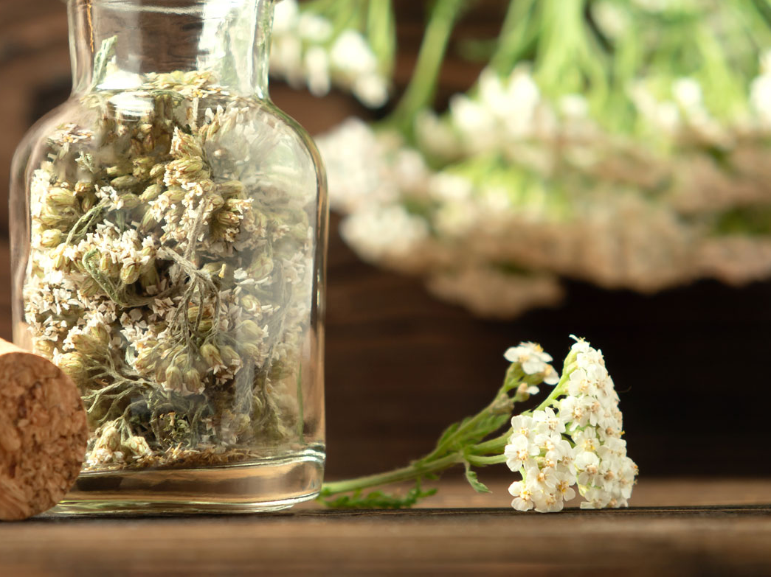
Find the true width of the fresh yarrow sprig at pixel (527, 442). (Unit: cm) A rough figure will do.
3
